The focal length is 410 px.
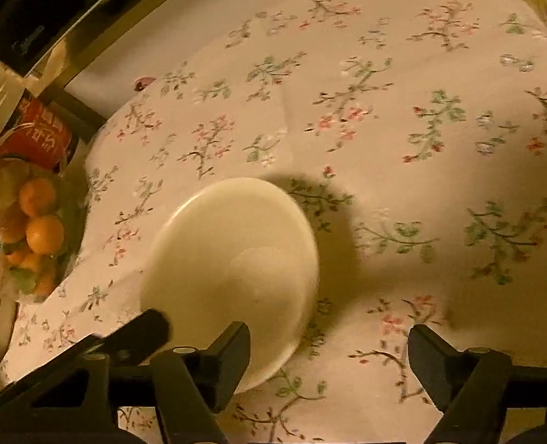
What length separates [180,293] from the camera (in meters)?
0.195

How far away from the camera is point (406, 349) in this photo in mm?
185

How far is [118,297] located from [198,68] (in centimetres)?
21.0

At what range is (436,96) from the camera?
0.740 feet

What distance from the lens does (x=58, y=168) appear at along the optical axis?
1.236 ft

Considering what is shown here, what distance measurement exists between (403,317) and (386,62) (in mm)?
168

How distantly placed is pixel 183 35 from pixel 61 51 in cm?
15.4

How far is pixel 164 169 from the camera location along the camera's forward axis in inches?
12.90

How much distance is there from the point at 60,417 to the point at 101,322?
10.46 inches

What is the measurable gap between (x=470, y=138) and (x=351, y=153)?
71mm

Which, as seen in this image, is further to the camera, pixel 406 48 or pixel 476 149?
pixel 406 48

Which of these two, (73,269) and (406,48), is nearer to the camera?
(406,48)

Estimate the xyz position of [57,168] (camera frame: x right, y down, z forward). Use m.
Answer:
(-0.222, -0.055, 0.377)

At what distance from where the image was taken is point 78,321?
0.316 m

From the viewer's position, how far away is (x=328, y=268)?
0.728 ft

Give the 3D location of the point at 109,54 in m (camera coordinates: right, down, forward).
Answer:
(-0.171, -0.168, 0.372)

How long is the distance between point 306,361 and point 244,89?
0.687 feet

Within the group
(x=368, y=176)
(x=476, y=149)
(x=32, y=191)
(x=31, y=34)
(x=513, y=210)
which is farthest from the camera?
(x=32, y=191)

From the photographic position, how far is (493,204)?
7.36 inches

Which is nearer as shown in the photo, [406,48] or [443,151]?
[443,151]

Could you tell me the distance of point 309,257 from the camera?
18.3 cm

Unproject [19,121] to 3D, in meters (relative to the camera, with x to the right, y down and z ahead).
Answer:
(-0.254, -0.098, 0.342)

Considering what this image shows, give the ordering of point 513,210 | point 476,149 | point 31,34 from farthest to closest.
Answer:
point 31,34 > point 476,149 > point 513,210
